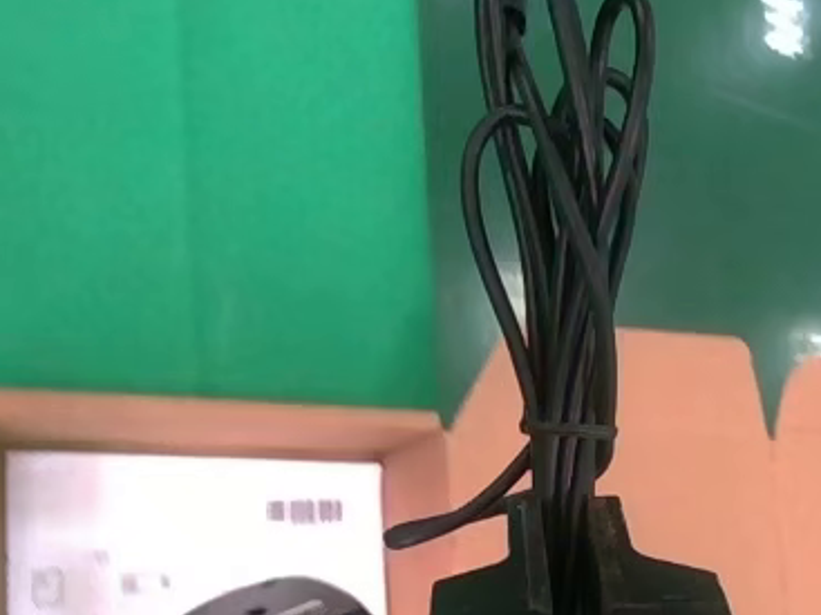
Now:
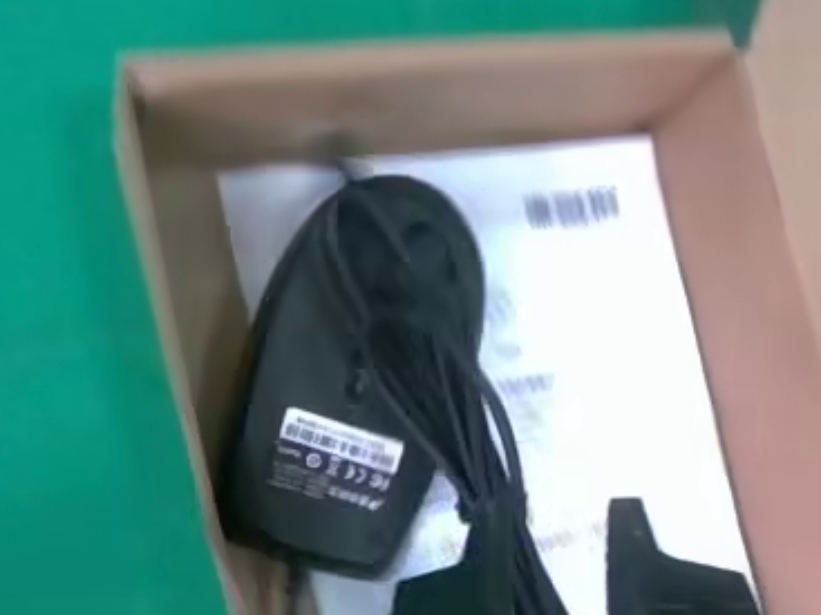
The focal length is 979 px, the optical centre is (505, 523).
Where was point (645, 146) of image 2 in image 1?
[374, 471]
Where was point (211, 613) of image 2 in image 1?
out of view
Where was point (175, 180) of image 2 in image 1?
out of view
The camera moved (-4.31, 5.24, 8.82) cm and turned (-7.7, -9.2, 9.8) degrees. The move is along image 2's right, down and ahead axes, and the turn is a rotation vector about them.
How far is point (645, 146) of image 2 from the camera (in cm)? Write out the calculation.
Match in image 1: (374, 471)
Lens distortion: small
Without the rotation = (374, 471) rotated by (7.7, 9.2, -9.8) degrees = (512, 349)
Parallax in y = 349 − 146 = 203 px
Pixels from centre = 349 − 523 = -174 px
Depth = (focal length × move down − pixels from centre × move ahead) / parallax = (979 × 5.24 − (-174) × 8.82) / 203 = (5129.96 − (-1534.68)) / 203 = 6664.64 / 203 = 32.8 cm
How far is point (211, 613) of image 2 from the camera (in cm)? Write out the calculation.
Match in image 1: out of view, so can't triangulate
Estimated depth ≈ 26.1 cm
